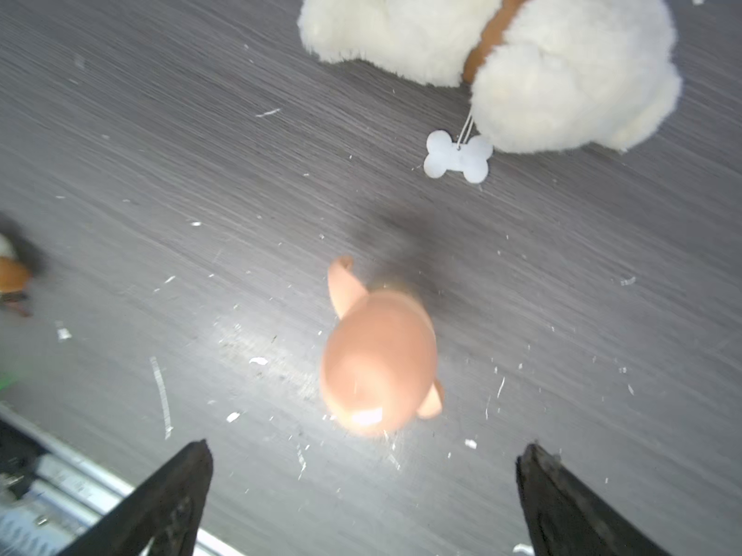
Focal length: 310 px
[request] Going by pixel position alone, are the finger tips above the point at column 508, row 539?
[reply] Yes.
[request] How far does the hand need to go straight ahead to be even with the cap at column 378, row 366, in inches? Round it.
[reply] About 2 in, forward only.
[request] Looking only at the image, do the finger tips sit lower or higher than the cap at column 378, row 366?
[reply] The finger tips are lower in the image.
